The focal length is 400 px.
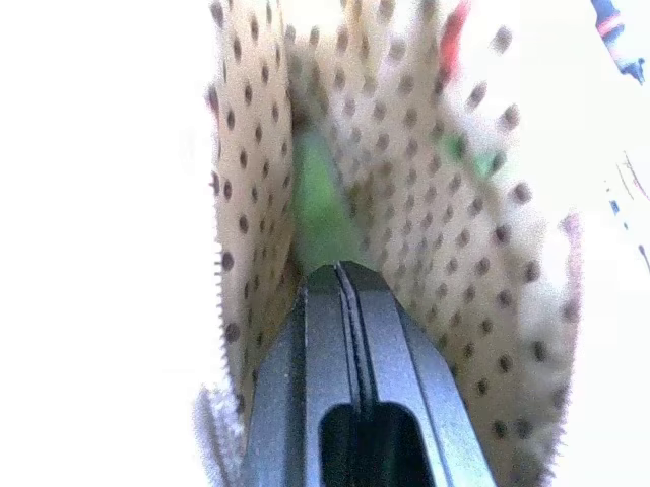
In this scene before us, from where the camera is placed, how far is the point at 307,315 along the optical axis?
0.066m

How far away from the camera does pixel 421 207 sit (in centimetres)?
11.5

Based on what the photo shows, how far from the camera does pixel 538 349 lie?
0.230 ft

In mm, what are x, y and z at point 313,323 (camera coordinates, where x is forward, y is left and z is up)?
(65, 1, -13)

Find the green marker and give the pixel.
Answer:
[319, 203]

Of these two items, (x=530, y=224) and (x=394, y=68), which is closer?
(x=530, y=224)

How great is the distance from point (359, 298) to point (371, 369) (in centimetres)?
1.3

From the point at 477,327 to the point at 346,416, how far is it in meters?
0.044

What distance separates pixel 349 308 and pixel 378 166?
0.069m

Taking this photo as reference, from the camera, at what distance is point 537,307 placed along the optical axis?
2.78 inches

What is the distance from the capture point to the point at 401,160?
119 millimetres

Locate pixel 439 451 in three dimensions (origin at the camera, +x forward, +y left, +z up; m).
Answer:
(0.054, -0.016, -0.028)

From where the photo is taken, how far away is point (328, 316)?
67mm

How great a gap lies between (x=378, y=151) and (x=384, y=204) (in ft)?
0.056

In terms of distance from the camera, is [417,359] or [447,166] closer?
[417,359]

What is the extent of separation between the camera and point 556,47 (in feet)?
0.257

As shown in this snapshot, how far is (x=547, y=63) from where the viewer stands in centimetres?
7.8
